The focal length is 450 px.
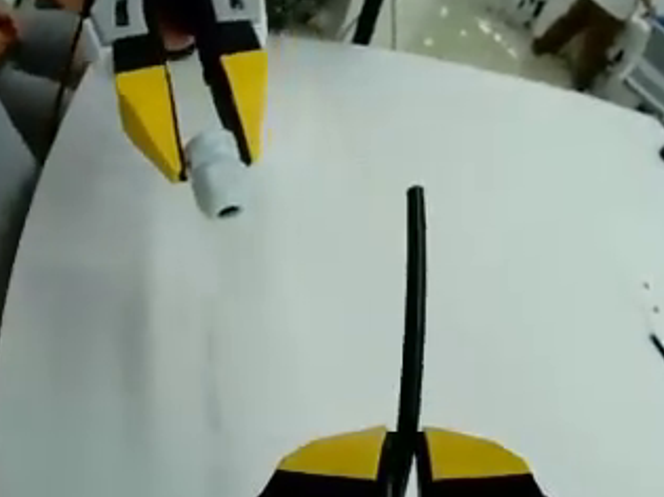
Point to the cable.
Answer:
(412,302)

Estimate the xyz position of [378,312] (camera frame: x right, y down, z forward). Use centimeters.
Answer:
(3.4, 4.8, 33.2)

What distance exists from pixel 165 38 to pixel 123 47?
63 millimetres

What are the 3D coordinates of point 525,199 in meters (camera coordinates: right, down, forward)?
(0.223, -0.056, 0.480)

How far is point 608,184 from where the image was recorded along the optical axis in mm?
567

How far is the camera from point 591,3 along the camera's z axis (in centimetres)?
281.2

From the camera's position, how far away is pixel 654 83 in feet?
7.28

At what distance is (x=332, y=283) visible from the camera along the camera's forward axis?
1.111ft

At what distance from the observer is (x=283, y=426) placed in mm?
258

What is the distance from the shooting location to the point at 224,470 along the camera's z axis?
9.08 inches

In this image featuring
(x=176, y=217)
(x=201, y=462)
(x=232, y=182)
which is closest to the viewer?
(x=232, y=182)

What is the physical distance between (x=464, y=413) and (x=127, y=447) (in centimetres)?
22.2

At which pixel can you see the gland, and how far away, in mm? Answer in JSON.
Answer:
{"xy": [218, 186], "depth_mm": 152}

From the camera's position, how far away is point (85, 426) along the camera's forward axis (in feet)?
0.73

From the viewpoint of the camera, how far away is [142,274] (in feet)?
0.99

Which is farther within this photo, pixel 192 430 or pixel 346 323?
pixel 346 323

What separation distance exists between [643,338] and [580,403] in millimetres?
140

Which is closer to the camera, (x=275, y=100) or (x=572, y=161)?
(x=275, y=100)

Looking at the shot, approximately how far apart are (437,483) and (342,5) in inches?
90.67
